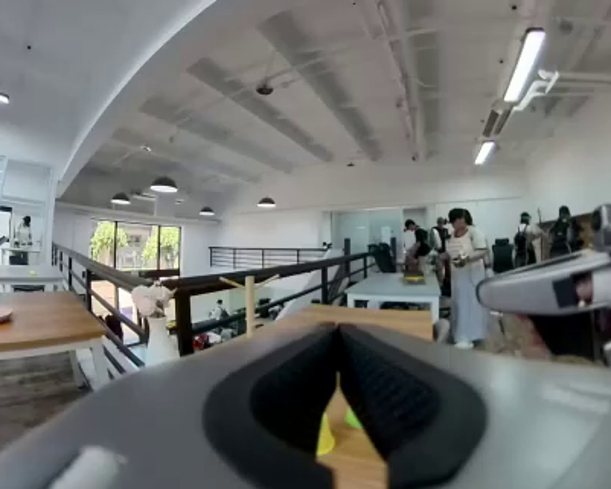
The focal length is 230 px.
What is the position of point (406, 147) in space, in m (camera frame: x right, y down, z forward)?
(2.558, -2.470, 5.171)

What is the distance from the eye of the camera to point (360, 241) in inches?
256.24

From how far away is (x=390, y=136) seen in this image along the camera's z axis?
4697 millimetres

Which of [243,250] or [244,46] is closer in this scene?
[244,46]

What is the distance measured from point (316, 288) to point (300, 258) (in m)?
5.045

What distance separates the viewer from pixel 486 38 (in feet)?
5.072

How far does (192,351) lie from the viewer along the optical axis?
99.1cm

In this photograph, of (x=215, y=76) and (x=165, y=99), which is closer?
(x=215, y=76)

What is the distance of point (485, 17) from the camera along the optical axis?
1282mm

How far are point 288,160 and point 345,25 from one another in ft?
15.861

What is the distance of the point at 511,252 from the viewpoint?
4157 millimetres

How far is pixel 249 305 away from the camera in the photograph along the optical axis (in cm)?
57.6

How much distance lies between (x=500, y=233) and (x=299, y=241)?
5.654 metres

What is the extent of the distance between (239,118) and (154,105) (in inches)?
67.39

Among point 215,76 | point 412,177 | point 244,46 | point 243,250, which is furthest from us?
point 243,250

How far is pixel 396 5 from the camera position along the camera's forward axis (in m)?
1.373

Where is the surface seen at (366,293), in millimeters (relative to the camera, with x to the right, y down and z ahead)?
(524, 435, 1966)

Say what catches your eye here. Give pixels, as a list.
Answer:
- green cup (351, 419)
- yellow cup (323, 436)
